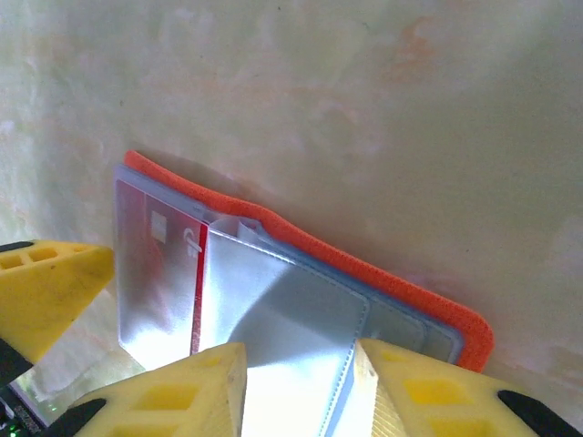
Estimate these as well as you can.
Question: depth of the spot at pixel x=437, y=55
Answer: 7.7 centimetres.

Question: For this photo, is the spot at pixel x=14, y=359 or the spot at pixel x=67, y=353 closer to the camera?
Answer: The spot at pixel x=14, y=359.

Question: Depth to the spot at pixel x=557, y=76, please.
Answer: 6.6 centimetres.

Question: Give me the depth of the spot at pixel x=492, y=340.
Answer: 8.4 centimetres.

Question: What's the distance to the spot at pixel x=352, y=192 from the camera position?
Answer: 9.6 centimetres.

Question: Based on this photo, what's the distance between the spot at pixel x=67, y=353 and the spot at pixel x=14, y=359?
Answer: 11.3 centimetres.

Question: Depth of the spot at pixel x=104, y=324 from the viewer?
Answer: 20.7 centimetres.

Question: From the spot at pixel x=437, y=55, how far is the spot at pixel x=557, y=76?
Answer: 2.3 centimetres.

